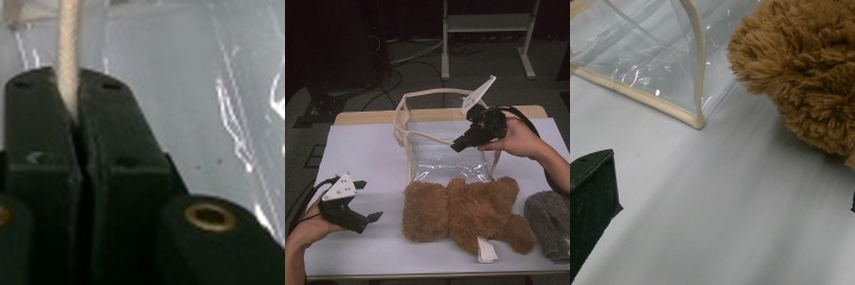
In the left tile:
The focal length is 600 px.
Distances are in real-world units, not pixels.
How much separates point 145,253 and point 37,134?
0.02m

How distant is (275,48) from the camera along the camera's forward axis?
0.33 meters

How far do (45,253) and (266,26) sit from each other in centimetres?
27.2

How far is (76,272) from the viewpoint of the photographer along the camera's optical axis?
82 millimetres

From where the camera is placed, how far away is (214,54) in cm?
32.1

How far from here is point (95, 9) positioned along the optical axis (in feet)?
1.02

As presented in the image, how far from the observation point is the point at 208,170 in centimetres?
30.4

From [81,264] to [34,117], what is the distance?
0.02 meters

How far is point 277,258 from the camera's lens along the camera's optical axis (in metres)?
0.07

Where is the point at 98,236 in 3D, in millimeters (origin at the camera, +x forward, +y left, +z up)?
(79, 6, -12)

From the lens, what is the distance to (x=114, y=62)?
31.4 centimetres

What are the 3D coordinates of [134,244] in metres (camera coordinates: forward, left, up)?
(0.079, 0.001, -0.013)

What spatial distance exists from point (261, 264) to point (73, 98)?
0.135 feet

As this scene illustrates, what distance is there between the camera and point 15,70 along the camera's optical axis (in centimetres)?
30.7

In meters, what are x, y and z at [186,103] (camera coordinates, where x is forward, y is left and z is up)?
(0.312, -0.021, 0.020)

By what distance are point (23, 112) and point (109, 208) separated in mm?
22

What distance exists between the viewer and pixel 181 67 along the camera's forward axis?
318 mm
